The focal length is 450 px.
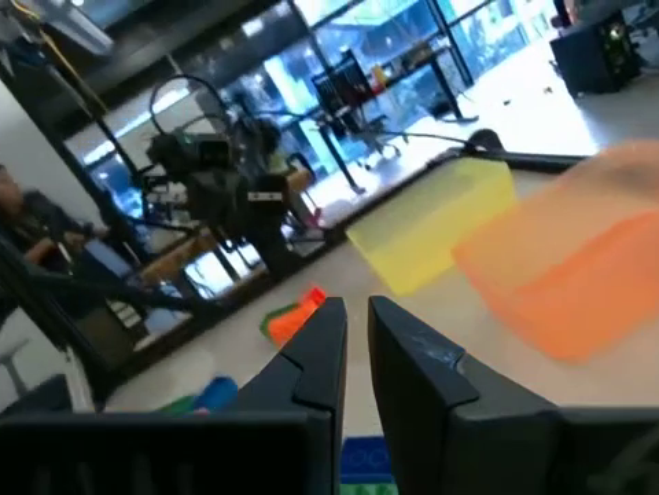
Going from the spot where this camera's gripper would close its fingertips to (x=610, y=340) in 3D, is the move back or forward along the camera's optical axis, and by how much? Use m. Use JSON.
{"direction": "forward", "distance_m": 0.189}

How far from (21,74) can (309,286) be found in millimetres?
2422

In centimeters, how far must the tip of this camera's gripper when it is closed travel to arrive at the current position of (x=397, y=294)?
39.7

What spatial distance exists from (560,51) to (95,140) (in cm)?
347.8

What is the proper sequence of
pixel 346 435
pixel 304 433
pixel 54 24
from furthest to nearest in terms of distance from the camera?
pixel 54 24, pixel 346 435, pixel 304 433

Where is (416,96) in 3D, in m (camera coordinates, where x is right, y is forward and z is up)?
(0.840, 4.295, 1.451)

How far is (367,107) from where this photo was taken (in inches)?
166.60

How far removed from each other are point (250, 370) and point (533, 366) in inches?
13.21

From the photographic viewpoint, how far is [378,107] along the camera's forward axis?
425.7 centimetres

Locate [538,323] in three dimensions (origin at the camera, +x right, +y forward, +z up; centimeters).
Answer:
(13.6, 29.1, -4.9)

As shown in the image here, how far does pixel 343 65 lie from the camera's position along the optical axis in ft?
13.753

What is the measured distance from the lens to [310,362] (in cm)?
7.2

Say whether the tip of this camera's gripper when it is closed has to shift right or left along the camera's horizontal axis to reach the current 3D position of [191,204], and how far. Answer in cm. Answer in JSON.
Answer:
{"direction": "left", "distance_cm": 18.0}

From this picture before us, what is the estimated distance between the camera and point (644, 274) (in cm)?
28.6

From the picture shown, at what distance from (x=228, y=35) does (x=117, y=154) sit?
1.644 metres

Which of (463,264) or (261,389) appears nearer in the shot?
(261,389)

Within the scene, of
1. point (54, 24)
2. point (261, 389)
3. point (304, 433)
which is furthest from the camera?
point (54, 24)

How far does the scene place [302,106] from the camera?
429.4cm

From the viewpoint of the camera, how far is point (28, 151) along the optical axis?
306.8 centimetres

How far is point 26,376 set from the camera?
92.43 inches

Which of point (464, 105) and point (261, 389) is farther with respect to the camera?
point (464, 105)

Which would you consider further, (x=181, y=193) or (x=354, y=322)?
(x=181, y=193)

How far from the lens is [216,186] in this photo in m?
0.564

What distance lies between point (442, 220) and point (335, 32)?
167.05 inches

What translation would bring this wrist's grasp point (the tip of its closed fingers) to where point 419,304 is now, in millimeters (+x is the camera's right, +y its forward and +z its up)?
(85, 357, -42)

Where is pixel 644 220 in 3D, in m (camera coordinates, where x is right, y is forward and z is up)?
(0.270, 0.383, 0.023)

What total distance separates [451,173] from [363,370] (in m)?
0.303
